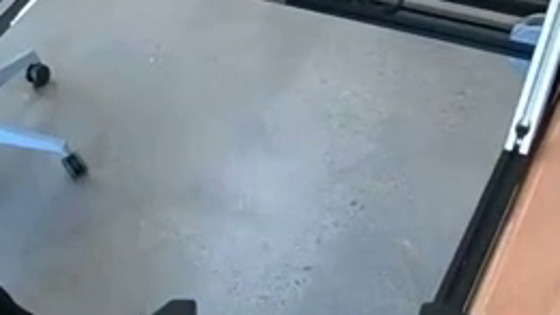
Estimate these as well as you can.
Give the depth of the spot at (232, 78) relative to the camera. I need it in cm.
Its depth is about 192cm.

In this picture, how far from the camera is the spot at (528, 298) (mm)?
The depth is 506mm.

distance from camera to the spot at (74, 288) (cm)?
Depth: 155cm.

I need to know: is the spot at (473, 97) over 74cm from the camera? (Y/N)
Y

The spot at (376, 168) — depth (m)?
Maybe 1.66m.

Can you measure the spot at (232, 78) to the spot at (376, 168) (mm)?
About 503mm apart.

